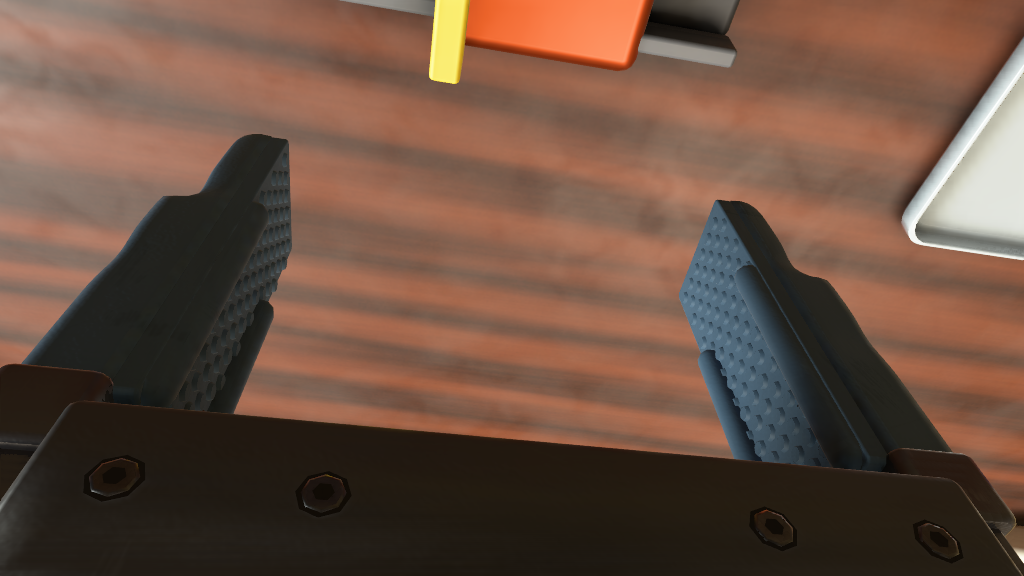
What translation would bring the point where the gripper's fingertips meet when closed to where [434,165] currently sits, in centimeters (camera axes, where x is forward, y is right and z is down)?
(19.7, -3.8, -5.0)

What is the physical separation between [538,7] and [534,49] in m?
0.017

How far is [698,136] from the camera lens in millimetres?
336

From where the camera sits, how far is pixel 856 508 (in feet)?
0.226

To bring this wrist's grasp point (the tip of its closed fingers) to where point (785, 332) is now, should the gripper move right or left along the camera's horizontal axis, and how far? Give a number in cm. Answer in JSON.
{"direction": "right", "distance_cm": 4.9}

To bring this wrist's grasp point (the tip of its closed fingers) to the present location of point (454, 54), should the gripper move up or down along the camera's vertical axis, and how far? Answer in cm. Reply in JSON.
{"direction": "up", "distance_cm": 7.3}

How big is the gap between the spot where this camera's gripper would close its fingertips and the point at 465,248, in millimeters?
235

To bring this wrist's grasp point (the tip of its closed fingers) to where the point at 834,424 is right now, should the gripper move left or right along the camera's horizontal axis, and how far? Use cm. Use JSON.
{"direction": "right", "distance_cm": 4.9}

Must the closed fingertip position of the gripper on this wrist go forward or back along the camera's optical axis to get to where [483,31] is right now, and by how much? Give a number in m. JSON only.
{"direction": "forward", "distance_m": 0.112}

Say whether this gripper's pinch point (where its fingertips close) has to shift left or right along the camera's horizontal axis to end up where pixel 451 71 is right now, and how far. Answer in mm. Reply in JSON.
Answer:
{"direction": "left", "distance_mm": 21}

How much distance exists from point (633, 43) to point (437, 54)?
3.17 inches

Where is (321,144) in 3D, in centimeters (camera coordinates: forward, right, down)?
(34.2, -9.8, -7.4)

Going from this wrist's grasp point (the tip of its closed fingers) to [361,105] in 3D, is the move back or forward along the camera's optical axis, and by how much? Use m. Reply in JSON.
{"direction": "forward", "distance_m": 0.174}

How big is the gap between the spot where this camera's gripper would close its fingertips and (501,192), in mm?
211

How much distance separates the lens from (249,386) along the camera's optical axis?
472mm

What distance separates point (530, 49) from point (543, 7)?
0.018 metres

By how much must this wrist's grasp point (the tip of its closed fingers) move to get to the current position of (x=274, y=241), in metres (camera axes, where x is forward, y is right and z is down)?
(-0.016, -0.046, 0.005)

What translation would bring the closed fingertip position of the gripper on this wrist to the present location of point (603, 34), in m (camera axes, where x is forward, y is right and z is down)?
(0.113, 0.039, -0.087)

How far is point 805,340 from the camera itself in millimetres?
110

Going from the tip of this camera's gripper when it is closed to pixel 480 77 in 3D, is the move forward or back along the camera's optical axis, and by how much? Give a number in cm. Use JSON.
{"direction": "forward", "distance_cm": 16.4}
